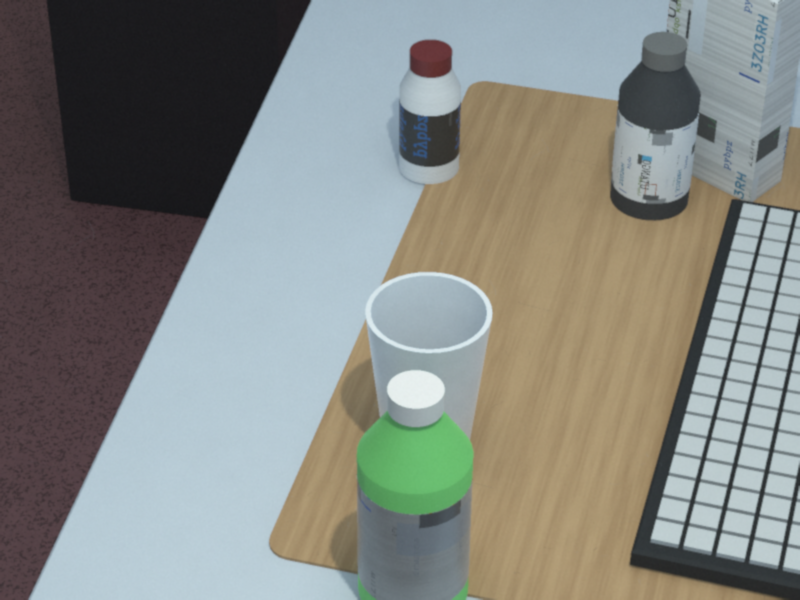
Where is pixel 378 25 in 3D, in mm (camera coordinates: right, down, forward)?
(-17, -222, 1625)

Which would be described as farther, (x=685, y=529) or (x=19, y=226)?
(x=19, y=226)

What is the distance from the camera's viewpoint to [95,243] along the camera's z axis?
2554 millimetres

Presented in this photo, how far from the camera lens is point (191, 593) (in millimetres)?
1146

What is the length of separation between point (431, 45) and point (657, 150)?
0.574 ft

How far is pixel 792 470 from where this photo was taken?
47.20 inches

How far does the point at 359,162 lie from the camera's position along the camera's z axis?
4.845 ft

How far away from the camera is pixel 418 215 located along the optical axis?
1.42 metres

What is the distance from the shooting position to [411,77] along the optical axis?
55.55 inches

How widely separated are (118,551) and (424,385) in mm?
235

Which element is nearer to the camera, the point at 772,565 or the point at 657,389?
the point at 772,565

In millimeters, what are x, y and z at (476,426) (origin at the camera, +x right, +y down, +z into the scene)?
(48, 79, 1253)

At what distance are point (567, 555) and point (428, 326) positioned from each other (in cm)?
16.2

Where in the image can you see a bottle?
(414, 497)

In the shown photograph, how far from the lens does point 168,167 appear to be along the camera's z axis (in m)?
2.55

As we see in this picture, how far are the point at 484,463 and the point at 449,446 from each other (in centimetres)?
16.8

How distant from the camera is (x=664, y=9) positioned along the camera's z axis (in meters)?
1.65
